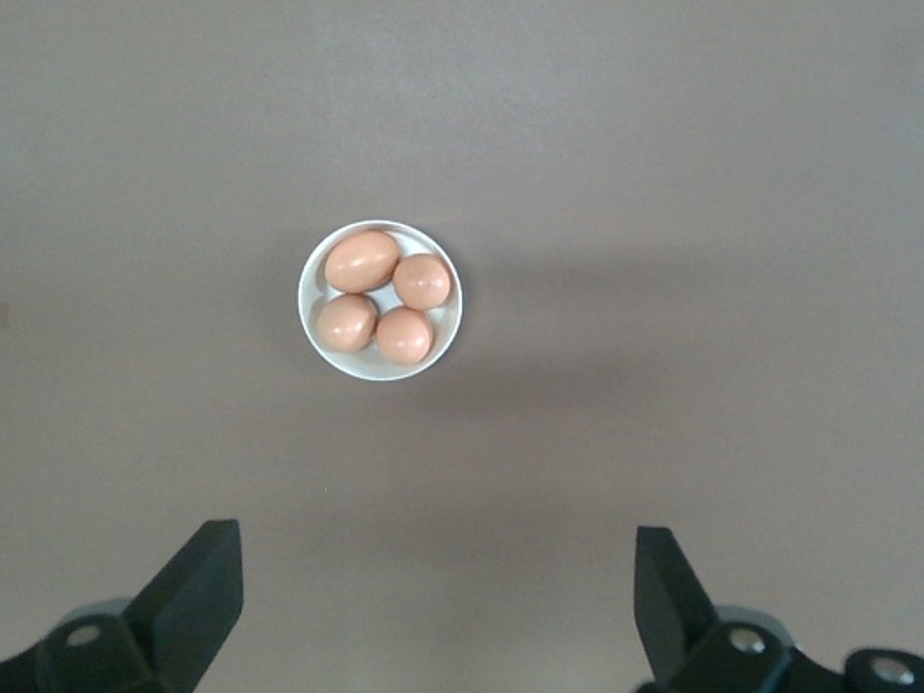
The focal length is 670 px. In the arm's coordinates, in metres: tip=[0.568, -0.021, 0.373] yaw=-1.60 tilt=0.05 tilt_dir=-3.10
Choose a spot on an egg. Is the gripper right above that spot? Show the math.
Egg: at (363, 259)
Where the gripper would land: (468, 292)
Gap right in the picture ≈ -0.075 m
Gap up in the picture ≈ 0.032 m
Picture right, in the arm's axes = (cos(yaw), sin(yaw)) = (cos(-1.60), sin(-1.60)) = (-0.029, -1.000)
Picture up, in the arm's axes = (-sin(yaw), cos(yaw)) = (1.000, -0.029)
Move = gap right × picture right + gap up × picture up = -0.075 × (-0.029, -1.000) + 0.032 × (1.000, -0.029) = (0.034, 0.074) m
New position = tip + move = (0.568, -0.021) + (0.034, 0.074) = (0.602, 0.053) m
Distance to move = √(0.034² + 0.074²) = 0.081 m
Lined up (within 0.02 m)? 0.081 ≥ 0.02, so no
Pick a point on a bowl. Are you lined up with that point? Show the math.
Bowl: at (367, 363)
Where the gripper would land: (468, 292)
Gap right in the picture ≈ -0.076 m
Gap up in the picture ≈ -0.047 m
Picture right, in the arm's axes = (cos(yaw), sin(yaw)) = (cos(-1.60), sin(-1.60)) = (-0.029, -1.000)
Picture up, in the arm's axes = (-sin(yaw), cos(yaw)) = (1.000, -0.029)
Move = gap right × picture right + gap up × picture up = -0.076 × (-0.029, -1.000) + (-0.047) × (1.000, -0.029) = (-0.045, 0.077) m
New position = tip + move = (0.568, -0.021) + (-0.045, 0.077) = (0.523, 0.056) m
Distance to move = √((-0.045)² + 0.077²) = 0.089 m
Lined up (within 0.02 m)? 0.089 ≥ 0.02, so no
